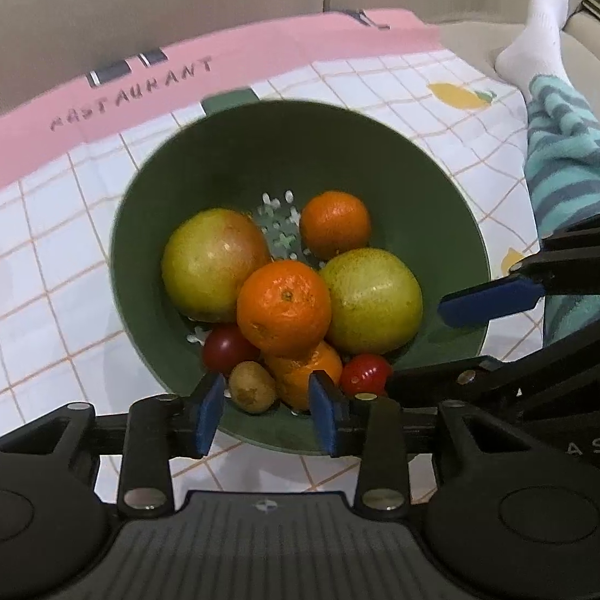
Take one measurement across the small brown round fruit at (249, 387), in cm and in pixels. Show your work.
Actual size ≈ 2.8 cm
Opposite edges: (232, 370), (270, 408)
Size in pixels = sqrt((270 - 232)^2 + (408 - 370)^2) = 54 px
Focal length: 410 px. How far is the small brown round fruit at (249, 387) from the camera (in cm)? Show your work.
Depth = focal length * actual size / size in pixels = 410 * 2.8 / 54 = 21.3 cm
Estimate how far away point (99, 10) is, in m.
0.317
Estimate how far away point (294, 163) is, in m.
0.261
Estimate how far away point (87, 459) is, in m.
0.080
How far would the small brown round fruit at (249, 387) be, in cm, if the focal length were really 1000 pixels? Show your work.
Depth = focal length * actual size / size in pixels = 1000 * 2.8 / 54 = 51.9 cm
